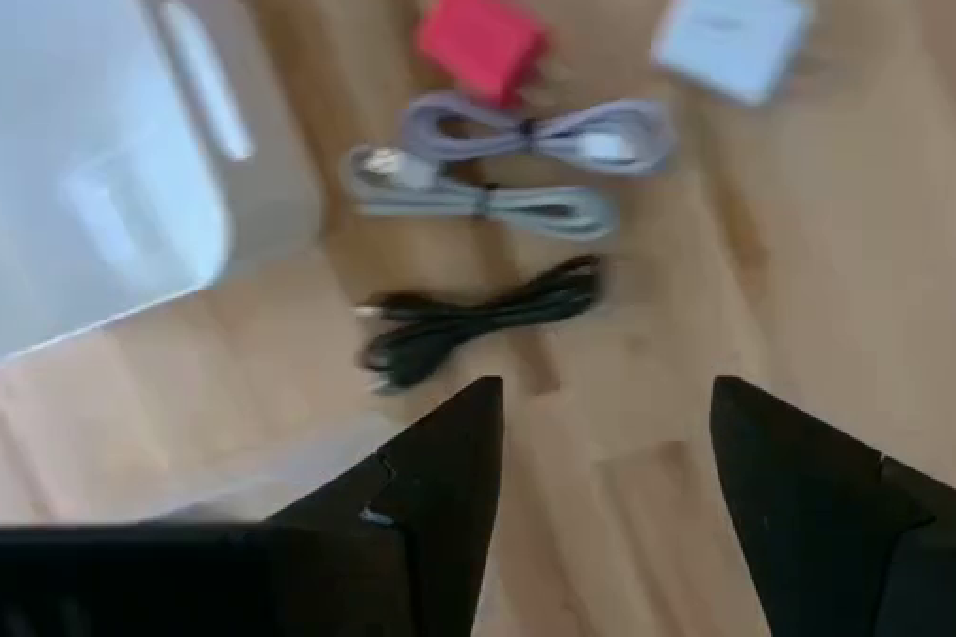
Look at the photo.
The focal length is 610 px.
Prompt: What depth would a depth sensor at the camera report for the white USB plug near (738, 17) (mm)?
Response: It's roughly 219 millimetres from the lens.

Prompt: By how much, and which way, is the white USB plug near (738, 17) off to the side of the gripper (mm)?
Response: That's 52 millimetres right.

Prompt: Vertically, in the gripper's view, how far is the white USB plug near (738, 17) from the jaws' center line (mm)?
Response: Move 77 millimetres up.

